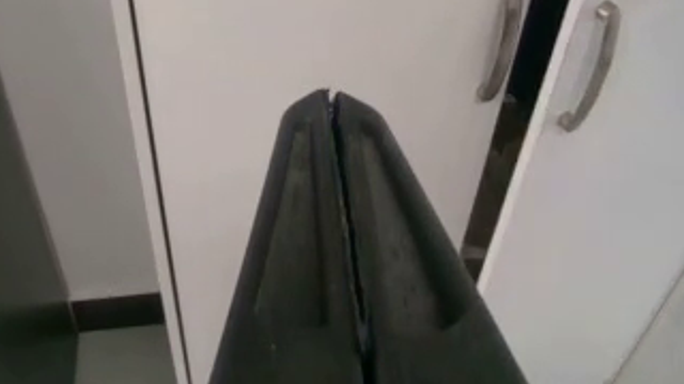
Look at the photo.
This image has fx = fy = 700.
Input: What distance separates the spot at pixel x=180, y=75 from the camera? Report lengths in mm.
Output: 439 millimeters
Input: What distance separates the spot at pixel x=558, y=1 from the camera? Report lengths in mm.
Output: 483 millimeters
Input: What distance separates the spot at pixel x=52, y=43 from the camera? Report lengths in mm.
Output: 732 millimeters
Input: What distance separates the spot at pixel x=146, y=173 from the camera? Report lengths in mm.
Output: 487 millimeters
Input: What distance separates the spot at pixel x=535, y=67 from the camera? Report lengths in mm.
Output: 521 millimeters
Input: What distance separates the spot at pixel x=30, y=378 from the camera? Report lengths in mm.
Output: 806 millimeters
